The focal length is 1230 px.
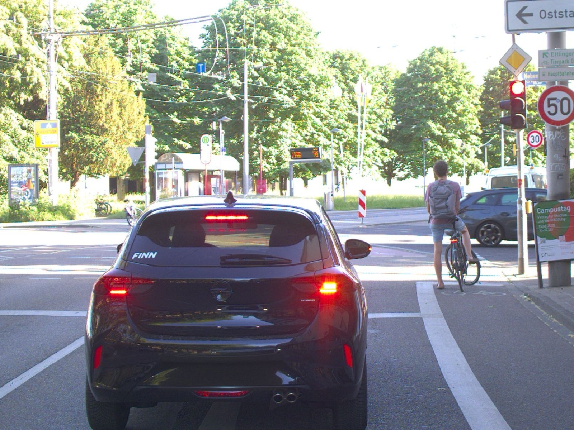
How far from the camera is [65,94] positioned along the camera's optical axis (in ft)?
184

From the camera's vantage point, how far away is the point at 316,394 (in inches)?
271

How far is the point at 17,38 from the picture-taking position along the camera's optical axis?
191 ft

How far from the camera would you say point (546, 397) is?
8.87 m

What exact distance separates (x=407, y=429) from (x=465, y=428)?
1.31ft

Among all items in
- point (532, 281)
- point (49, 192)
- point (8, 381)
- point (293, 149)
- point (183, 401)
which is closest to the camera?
point (183, 401)

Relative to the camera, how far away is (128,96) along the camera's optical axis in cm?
6417

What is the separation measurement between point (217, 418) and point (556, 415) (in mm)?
2399

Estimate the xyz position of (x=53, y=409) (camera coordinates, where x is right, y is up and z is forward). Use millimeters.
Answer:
(-1588, -1311, 8384)

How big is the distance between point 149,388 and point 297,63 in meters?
69.1

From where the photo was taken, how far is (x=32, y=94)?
194 ft

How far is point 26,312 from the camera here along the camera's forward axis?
14.5m

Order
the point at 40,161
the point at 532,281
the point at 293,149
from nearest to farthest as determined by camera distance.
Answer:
the point at 532,281, the point at 40,161, the point at 293,149

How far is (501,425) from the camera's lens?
7839 millimetres

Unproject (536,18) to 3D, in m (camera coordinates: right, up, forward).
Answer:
(3.54, 2.78, 17.37)

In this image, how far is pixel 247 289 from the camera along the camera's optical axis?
6.97 m

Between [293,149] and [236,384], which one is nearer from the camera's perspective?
[236,384]

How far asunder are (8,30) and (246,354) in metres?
54.0

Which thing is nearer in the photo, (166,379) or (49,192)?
(166,379)

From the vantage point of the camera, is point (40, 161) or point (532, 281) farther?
point (40, 161)

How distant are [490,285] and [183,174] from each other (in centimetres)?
4186

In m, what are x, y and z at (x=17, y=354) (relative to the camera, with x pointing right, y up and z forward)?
(-2.40, -1.24, 10.97)

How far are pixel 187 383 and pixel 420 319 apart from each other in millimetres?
7379
